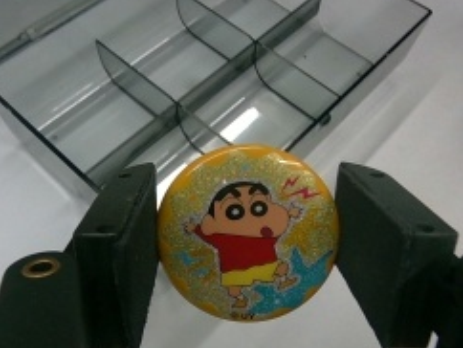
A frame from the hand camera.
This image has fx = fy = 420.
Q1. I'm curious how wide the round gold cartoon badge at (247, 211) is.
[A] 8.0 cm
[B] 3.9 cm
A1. B

